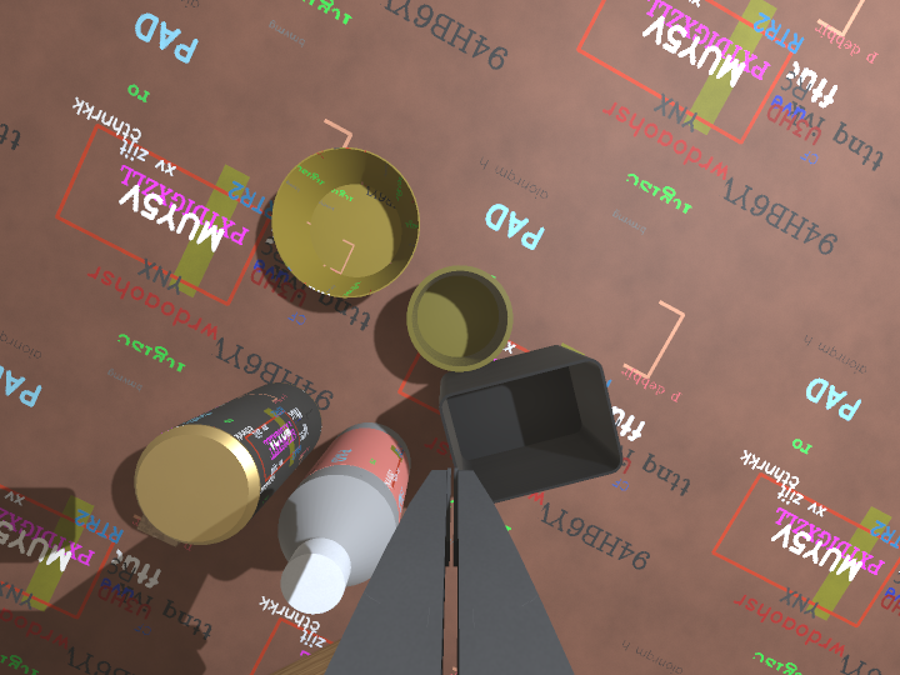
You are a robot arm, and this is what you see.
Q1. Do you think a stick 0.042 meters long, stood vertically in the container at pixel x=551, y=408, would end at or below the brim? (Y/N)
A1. Y

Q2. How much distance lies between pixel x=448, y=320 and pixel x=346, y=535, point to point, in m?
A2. approximately 0.171 meters

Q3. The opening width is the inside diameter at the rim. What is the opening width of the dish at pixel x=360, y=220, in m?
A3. approximately 0.100 meters

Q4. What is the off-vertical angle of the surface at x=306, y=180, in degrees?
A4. approximately 25 deg

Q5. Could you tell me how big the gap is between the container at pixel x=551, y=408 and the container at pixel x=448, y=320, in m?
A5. approximately 0.005 meters

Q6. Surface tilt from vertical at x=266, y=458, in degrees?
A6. approximately 0 deg

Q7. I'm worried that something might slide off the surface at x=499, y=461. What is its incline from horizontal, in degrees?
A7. approximately 90 deg

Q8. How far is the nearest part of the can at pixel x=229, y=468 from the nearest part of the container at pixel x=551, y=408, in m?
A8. approximately 0.098 meters

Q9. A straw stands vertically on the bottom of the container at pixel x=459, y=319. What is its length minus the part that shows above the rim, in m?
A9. approximately 0.042 meters

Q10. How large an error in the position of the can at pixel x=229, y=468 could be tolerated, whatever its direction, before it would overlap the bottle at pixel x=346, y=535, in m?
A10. approximately 0.011 meters

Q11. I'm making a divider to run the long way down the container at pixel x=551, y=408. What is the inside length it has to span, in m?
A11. approximately 0.101 meters

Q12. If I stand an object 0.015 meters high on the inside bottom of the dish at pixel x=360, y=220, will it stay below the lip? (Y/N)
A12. Y

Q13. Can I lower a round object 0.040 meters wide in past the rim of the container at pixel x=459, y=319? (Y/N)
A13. Y

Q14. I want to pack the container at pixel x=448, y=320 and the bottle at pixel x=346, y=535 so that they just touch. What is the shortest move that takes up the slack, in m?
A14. approximately 0.069 meters

